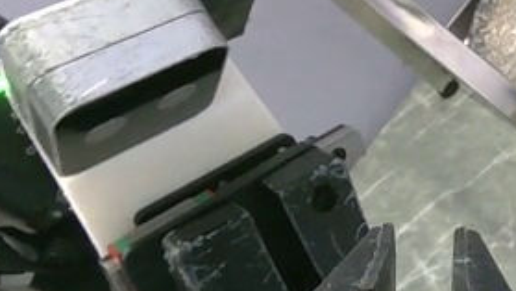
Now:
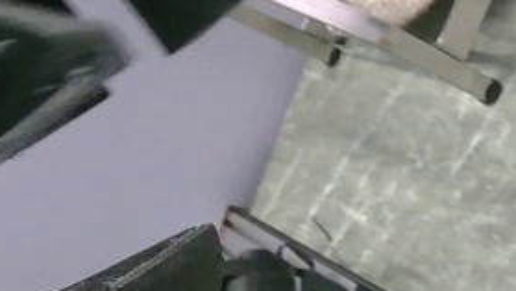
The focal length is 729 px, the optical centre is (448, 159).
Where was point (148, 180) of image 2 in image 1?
hidden
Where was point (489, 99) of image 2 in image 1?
out of view
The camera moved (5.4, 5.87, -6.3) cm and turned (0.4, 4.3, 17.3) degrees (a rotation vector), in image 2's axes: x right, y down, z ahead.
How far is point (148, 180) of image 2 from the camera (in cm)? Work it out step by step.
In image 1: hidden, so can't triangulate
Estimated depth ≈ 81.5 cm
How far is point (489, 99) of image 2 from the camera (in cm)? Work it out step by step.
In image 1: out of view, so can't triangulate
Estimated depth ≈ 63.0 cm
